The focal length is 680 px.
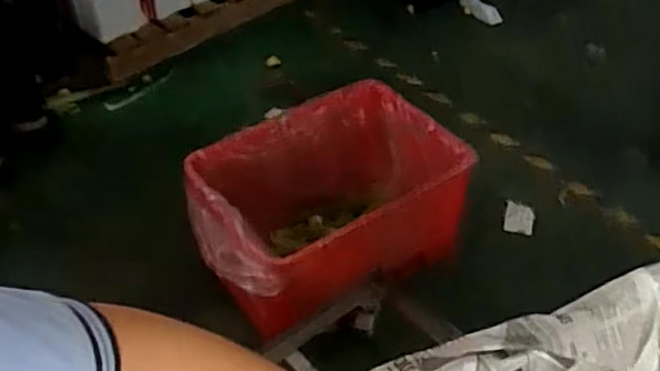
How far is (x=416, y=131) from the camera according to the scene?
180.5cm

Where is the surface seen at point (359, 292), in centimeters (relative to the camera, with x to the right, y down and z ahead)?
(7.0, 25.4, 161.1)

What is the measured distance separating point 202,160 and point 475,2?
4.887 feet

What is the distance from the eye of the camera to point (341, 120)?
5.937 feet

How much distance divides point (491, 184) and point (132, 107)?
1.31 metres

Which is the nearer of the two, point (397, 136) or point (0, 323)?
point (0, 323)

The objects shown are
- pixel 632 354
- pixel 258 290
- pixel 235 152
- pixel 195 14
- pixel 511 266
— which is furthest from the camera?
pixel 195 14

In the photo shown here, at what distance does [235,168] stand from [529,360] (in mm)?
1285

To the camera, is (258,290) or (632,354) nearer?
(632,354)

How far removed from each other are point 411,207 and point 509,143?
0.84m

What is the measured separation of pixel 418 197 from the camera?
1506 mm

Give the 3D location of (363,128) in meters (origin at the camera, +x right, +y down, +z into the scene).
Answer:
(0.090, -0.152, 1.828)

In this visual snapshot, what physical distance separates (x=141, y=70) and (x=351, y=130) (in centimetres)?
113.9

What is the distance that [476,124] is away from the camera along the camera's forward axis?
7.297 ft

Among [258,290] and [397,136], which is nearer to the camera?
[258,290]

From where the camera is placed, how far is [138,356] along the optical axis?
14.88 inches

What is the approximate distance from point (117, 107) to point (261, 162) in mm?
950

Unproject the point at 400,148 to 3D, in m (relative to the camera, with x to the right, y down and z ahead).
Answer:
(0.188, -0.099, 1.823)

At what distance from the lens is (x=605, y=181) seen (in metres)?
2.24

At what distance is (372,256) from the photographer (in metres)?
1.55

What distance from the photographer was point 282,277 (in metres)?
1.46

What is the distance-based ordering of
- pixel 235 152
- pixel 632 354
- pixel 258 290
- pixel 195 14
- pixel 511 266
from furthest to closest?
pixel 195 14 > pixel 511 266 > pixel 235 152 > pixel 258 290 > pixel 632 354

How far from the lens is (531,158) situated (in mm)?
2165
